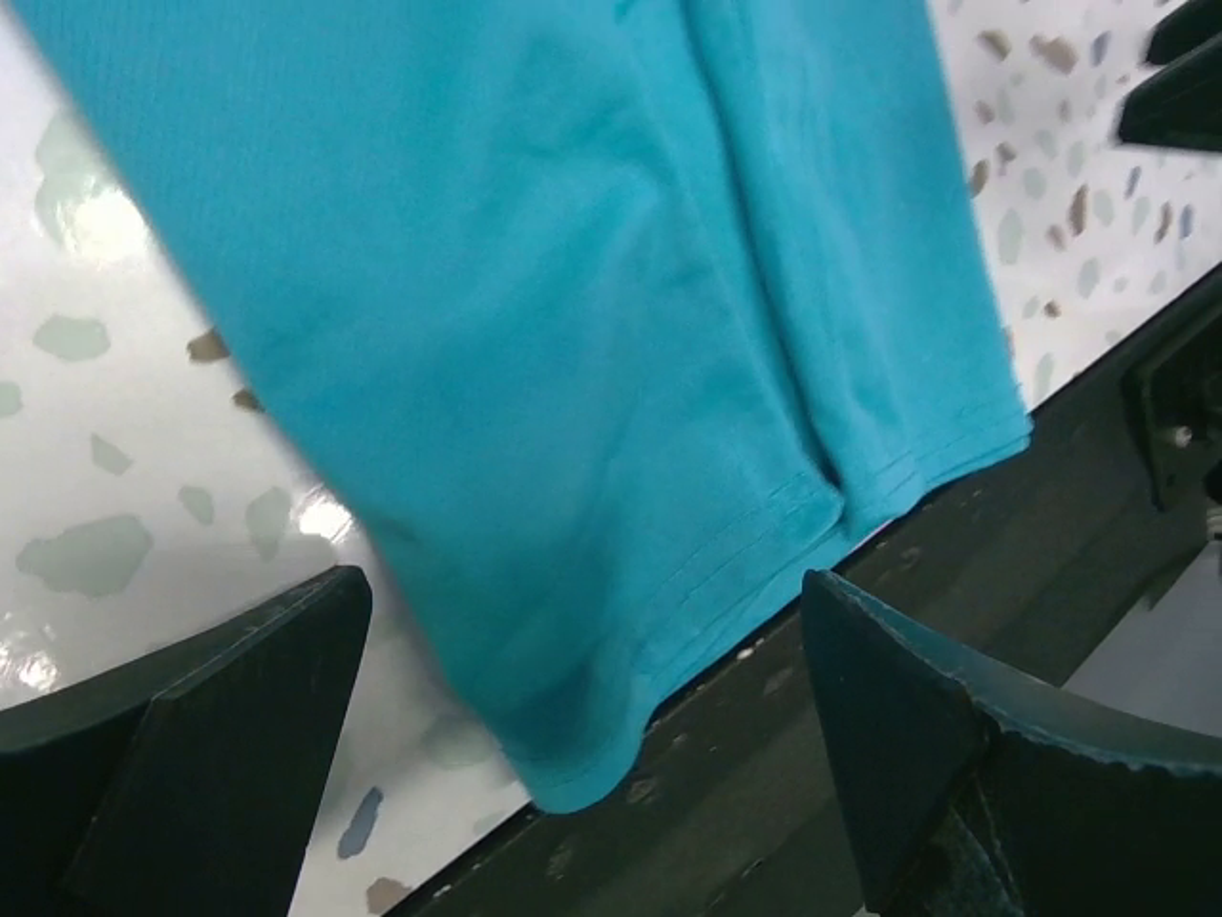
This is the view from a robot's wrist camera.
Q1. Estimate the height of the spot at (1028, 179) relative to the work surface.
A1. 0 millimetres

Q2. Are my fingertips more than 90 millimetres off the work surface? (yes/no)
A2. No

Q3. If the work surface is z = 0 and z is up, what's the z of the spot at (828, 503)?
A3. 17 millimetres

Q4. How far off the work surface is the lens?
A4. 164 millimetres

